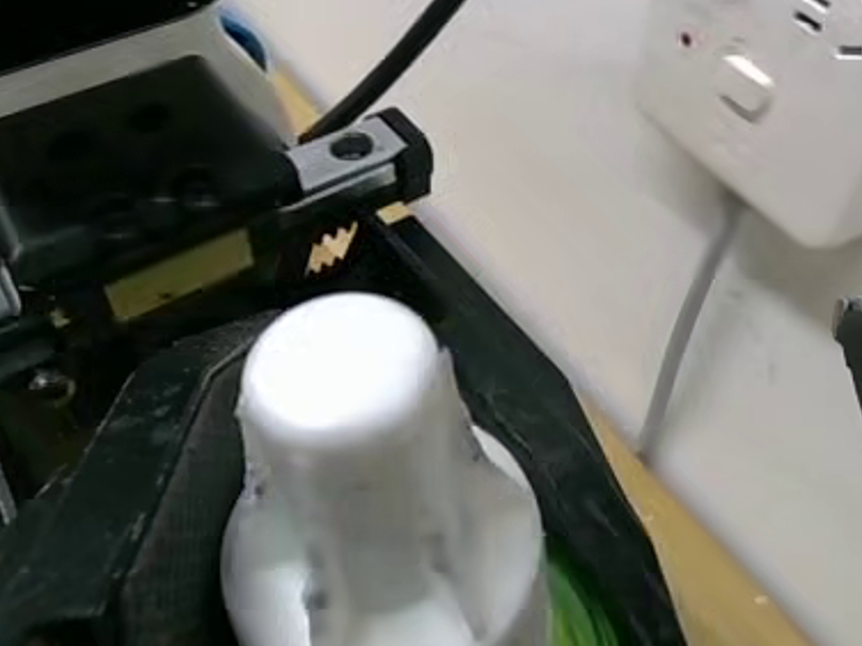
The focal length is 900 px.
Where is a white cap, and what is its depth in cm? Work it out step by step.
Location: (381, 569)
Opposite edges: (223, 550), (538, 526)
Size in the image = √((538 − 223)² + (550 − 526)²) = 316 px
Physical size ≈ 2.6 cm
Depth = focal length × physical size ÷ size in the image = 900 × 2.6 ÷ 316 = 7.4 cm
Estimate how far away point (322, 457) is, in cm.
6.4
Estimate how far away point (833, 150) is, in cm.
23.1
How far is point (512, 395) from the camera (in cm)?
12.3
